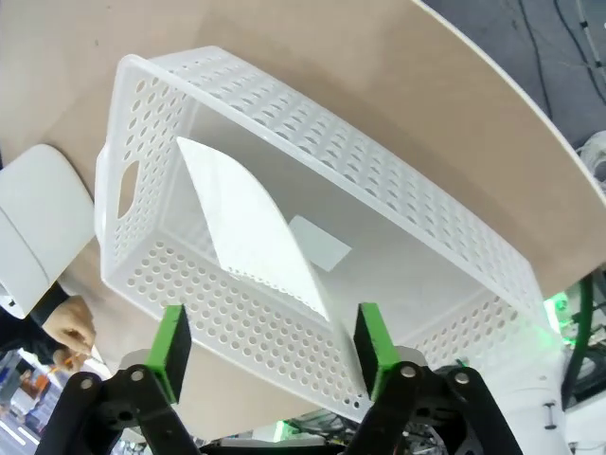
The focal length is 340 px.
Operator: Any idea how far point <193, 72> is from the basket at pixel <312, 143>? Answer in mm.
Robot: 64
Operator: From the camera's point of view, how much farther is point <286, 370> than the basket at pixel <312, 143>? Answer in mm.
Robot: 148
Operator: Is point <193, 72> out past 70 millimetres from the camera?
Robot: yes
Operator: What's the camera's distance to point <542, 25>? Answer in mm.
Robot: 675
